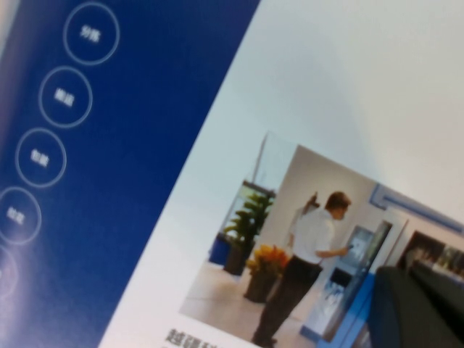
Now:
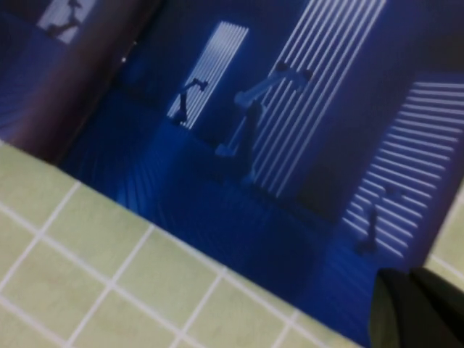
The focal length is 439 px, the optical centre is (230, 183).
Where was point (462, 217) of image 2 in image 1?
out of view
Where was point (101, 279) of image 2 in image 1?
out of view
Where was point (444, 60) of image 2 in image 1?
out of view
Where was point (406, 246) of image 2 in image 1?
out of view
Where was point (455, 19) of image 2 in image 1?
out of view
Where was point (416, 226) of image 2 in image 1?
out of view
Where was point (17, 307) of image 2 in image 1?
out of view
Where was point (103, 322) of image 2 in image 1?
out of view
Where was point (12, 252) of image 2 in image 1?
out of view
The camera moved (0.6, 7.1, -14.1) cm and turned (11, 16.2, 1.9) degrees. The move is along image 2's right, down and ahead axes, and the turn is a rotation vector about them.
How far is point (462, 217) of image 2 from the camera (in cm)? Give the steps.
Match in image 1: out of view, so can't triangulate
Depth ≈ 28.2 cm
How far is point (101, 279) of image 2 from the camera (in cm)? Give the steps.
Match in image 1: out of view, so can't triangulate
Depth ≈ 25.5 cm
